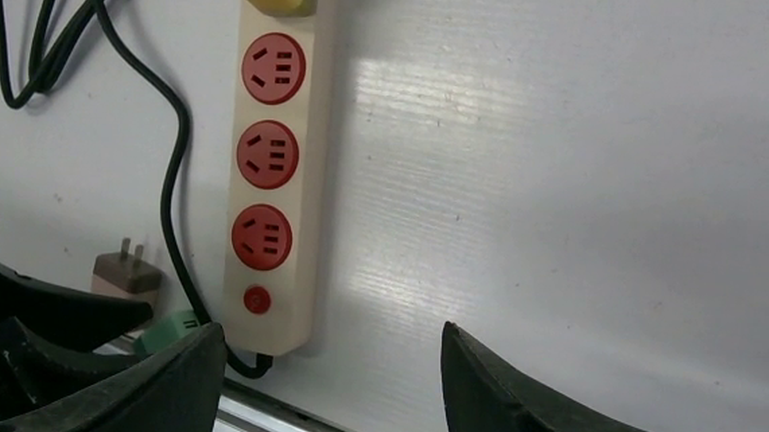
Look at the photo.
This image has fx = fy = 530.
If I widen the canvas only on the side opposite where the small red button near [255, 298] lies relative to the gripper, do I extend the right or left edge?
right
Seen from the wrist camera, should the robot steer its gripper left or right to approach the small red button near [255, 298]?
left
